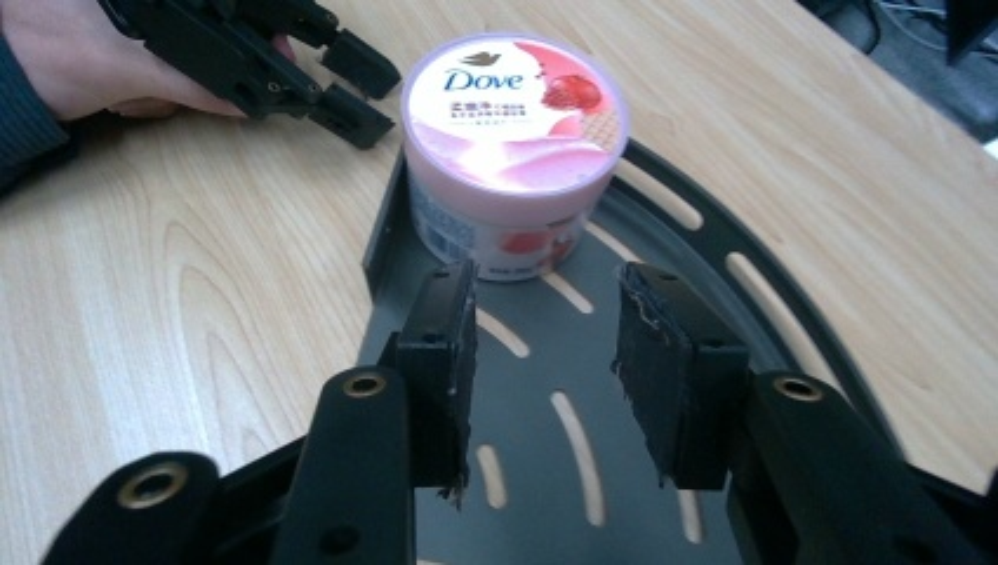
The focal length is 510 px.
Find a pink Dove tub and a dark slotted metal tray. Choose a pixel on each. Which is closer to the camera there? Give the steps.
Pink Dove tub: pixel (511, 151), depth ≈ 20.4 cm
Dark slotted metal tray: pixel (554, 389), depth ≈ 23.2 cm
Compare the depths: 20.4 < 23.2
Answer: pink Dove tub
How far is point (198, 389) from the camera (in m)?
0.216
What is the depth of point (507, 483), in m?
0.210
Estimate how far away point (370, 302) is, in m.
0.244
